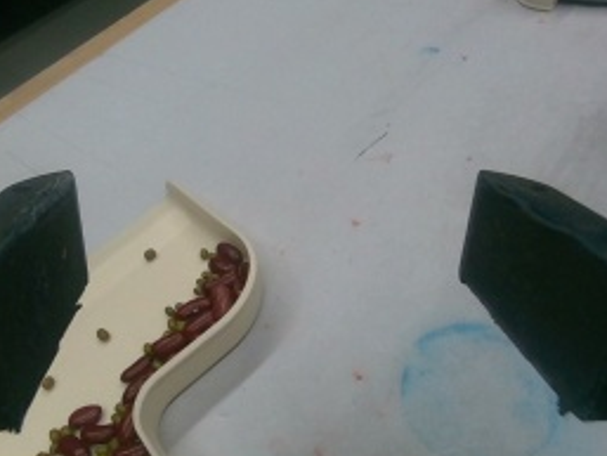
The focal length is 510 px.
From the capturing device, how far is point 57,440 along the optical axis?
7.02 inches

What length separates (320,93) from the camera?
1.001 ft

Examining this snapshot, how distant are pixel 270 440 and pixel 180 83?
0.871 feet

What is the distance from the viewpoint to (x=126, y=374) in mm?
192

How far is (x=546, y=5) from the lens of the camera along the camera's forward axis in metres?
0.307

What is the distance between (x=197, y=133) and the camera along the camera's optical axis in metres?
0.307

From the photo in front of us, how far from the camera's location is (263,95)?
0.318 m

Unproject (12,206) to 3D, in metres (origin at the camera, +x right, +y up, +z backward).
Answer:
(-0.049, 0.004, -0.082)

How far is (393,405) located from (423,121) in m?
0.151

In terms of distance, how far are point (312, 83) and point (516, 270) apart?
0.243 m

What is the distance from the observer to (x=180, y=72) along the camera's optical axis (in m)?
0.367

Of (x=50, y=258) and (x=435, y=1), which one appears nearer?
(x=50, y=258)

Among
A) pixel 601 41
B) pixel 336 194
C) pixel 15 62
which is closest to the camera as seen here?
pixel 336 194

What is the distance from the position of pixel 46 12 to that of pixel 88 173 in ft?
5.017

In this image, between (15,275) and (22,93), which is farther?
(22,93)

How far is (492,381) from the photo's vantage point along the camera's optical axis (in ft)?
0.553

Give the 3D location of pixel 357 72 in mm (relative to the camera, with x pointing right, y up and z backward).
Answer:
(31, 93, -312)
